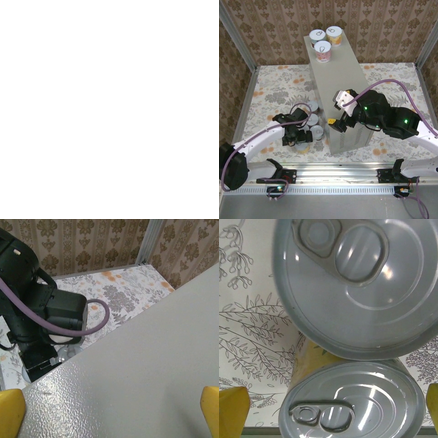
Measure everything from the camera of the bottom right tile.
The actual distance between the point at 240,341 and the point at 339,322 is close to four inches.
In camera coordinates, the yellow-labelled can at 353,402 has a depth of three inches.
Taking depth into account, the point at 276,320 and the yellow-labelled can at 353,402 are three inches apart.
The range from the camera to the point at 402,314 is three inches.
The point at 353,289 lies at a distance from the point at 420,279 of about one inch.
Relative to the camera, the point at 276,320 sits at a depth of five inches.
